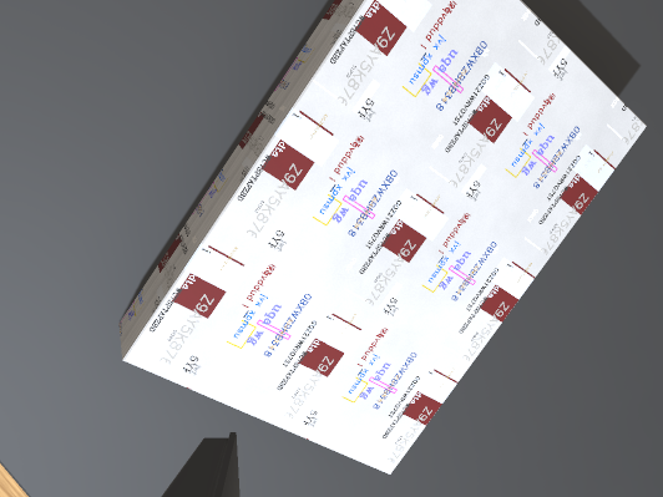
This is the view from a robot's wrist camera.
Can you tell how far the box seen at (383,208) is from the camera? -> 14.2 in
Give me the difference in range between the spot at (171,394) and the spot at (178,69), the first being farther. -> 2.4 in
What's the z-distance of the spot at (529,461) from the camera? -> 20.6 in
